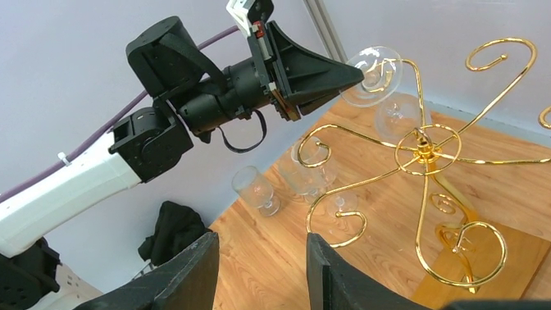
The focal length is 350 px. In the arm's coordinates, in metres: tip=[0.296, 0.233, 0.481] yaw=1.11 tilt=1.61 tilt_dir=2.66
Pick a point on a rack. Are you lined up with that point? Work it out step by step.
Rack: pixel (423, 152)
Where the gripper would land if lowered straight down: below the picture
Offset right in the picture ≈ 0.085 m
Offset up in the picture ≈ 0.150 m
Picture right, in the arm's axes = (cos(yaw), sin(yaw)) = (cos(1.11), sin(1.11)) = (0.445, 0.896)
Picture up, in the arm's axes = (-sin(yaw), cos(yaw)) = (-0.896, 0.445)
Move = offset right × picture right + offset up × picture up = 0.085 × (0.445, 0.896) + 0.150 × (-0.896, 0.445) = (-0.097, 0.143) m
Target = tip + move = (0.296, 0.233) + (-0.097, 0.143) = (0.199, 0.376) m
Length of the move = √((-0.097)² + 0.143²) = 0.173 m
Lined up (within 0.02 m)? 0.173 ≥ 0.02, so no
